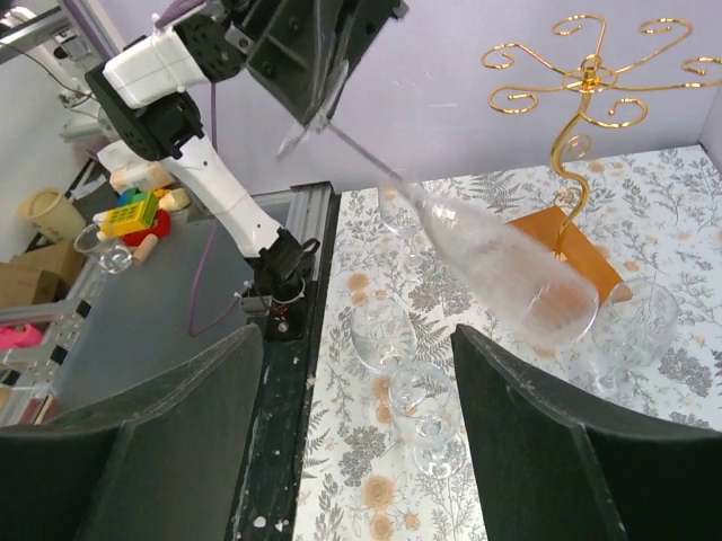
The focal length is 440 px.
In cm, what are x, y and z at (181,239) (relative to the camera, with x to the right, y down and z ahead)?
(-41.1, -8.2, 100.8)

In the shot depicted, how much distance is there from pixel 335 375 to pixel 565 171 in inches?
17.50

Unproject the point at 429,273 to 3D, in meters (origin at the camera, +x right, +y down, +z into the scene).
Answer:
(0.119, -0.004, 0.783)

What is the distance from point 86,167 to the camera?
2820 millimetres

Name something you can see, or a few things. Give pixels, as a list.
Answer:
- wine glass rack (587, 79)

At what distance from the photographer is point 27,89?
244.6 cm

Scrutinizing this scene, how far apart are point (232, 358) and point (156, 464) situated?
1.67 inches

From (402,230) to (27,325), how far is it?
31.67 inches

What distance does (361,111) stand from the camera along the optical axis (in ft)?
2.83

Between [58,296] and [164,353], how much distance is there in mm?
1609

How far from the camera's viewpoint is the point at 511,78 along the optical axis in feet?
2.59

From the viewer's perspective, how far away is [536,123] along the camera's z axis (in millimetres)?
857

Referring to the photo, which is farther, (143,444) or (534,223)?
(534,223)

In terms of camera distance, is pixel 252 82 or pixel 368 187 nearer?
pixel 252 82

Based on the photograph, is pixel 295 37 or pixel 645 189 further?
pixel 645 189

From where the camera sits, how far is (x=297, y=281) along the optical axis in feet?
2.58

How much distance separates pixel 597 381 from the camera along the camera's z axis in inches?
23.56

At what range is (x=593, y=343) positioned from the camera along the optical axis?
2.081 feet
